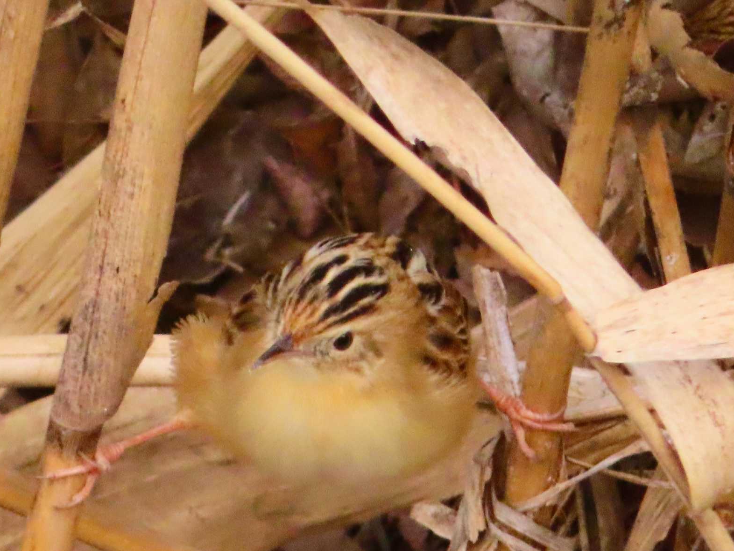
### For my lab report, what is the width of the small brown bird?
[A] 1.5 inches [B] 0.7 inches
A

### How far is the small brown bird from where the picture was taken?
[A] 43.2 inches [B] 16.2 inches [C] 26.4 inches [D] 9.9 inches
D

